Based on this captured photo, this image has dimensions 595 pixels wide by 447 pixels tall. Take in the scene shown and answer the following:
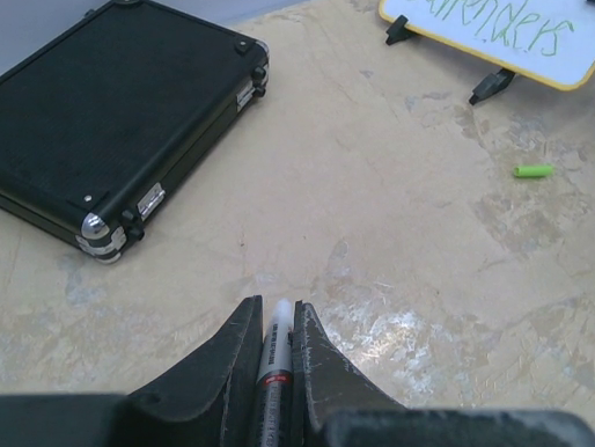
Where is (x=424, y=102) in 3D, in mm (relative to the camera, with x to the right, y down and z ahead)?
(160, -153, 571)

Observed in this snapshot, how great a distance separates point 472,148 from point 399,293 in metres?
0.22

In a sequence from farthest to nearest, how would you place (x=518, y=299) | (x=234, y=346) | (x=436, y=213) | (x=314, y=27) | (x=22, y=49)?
(x=314, y=27) > (x=22, y=49) > (x=436, y=213) > (x=518, y=299) > (x=234, y=346)

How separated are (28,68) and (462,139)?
480 mm

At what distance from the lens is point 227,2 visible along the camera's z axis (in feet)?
2.12

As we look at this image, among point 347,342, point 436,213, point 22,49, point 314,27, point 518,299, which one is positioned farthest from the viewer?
point 314,27

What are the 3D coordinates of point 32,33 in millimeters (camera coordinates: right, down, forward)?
(-304, -219, 524)

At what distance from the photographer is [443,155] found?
1.707ft

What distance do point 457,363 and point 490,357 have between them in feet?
0.10

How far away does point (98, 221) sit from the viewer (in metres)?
0.36

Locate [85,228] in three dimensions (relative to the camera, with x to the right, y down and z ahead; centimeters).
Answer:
(-17.0, 0.4, 36.2)

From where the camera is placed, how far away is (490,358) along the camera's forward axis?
0.39 m

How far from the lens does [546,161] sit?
0.53 m

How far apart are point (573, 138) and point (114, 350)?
56.8 cm

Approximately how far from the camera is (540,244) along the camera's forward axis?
458mm

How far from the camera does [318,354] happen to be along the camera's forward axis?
0.10 meters

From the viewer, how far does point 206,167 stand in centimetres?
48.3

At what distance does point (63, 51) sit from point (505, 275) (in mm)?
508

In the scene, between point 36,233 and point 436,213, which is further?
point 436,213

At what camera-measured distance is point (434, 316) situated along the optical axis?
40.4 cm

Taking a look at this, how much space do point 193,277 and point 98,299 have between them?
0.08 metres

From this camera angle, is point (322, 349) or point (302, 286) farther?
point (302, 286)

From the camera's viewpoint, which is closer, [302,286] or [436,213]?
[302,286]
